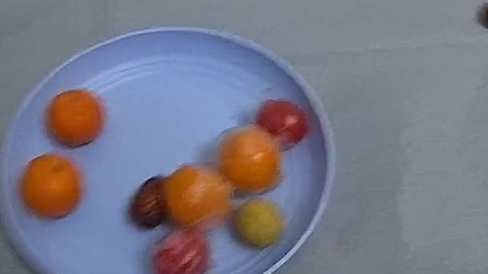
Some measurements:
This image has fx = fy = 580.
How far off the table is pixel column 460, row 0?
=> 0.0 in
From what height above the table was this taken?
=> 11.8 in
